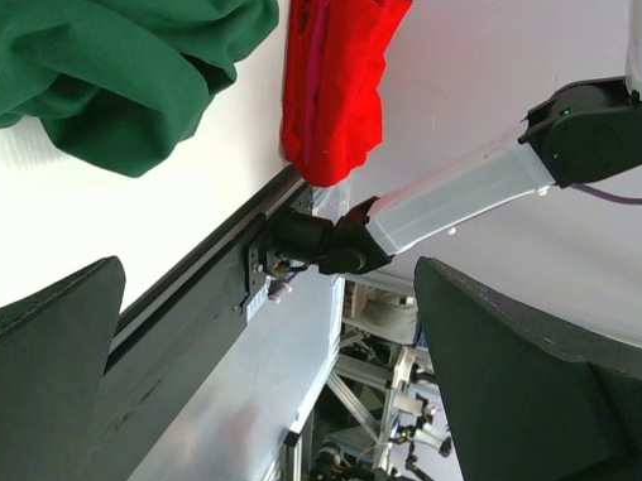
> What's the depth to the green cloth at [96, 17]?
8.1 inches.
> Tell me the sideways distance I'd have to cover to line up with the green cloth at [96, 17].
2.8 inches left.
